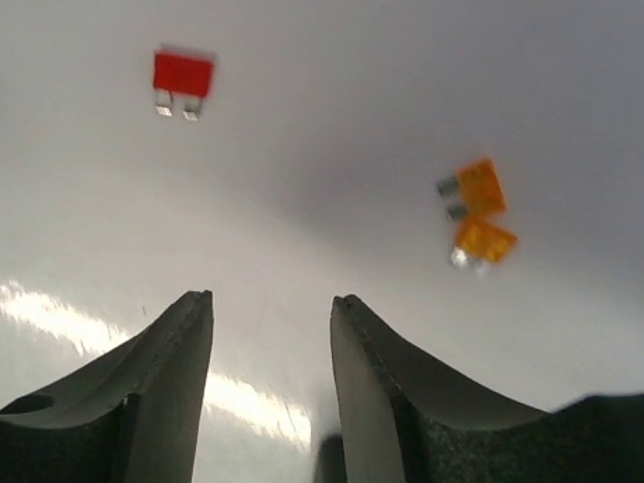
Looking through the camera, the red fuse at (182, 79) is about 17.6cm away.
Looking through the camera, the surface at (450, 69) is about 18.2cm away.
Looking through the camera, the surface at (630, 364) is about 21.1cm away.
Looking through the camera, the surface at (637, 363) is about 21.1cm away.
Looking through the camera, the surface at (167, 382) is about 9.2cm away.
